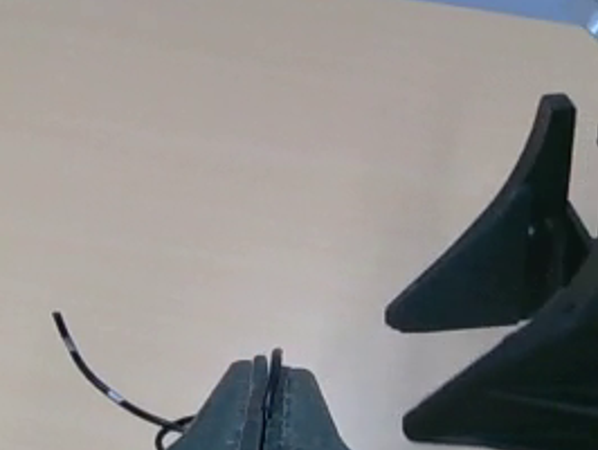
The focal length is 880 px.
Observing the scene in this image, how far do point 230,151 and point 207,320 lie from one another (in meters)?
0.138

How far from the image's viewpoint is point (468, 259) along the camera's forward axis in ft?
1.250

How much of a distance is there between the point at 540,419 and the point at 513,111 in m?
0.369

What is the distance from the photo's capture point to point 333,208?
58.2cm

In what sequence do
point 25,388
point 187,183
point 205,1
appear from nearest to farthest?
point 25,388, point 187,183, point 205,1

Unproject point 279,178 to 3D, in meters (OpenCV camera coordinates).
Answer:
(-0.013, -0.030, 0.598)

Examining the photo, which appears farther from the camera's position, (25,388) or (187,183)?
(187,183)

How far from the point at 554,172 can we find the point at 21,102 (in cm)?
42.1

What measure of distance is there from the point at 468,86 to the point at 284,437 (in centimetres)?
57.9

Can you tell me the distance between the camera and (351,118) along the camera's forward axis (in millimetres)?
635

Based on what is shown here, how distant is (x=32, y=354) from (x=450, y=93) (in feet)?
1.137

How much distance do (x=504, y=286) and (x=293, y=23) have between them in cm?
37.6

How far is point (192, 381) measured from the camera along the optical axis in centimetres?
50.1

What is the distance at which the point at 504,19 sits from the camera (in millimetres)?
706

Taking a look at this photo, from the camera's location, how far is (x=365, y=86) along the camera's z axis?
65.5cm

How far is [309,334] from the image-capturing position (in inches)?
20.50

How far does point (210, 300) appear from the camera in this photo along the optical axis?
21.12 inches

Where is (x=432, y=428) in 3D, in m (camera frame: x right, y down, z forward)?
(0.049, 0.075, 0.317)

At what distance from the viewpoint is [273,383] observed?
0.429 ft

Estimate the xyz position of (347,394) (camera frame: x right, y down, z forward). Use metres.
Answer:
(0.027, 0.097, 0.495)

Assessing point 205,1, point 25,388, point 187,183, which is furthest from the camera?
point 205,1

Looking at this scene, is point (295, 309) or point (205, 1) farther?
point (205, 1)
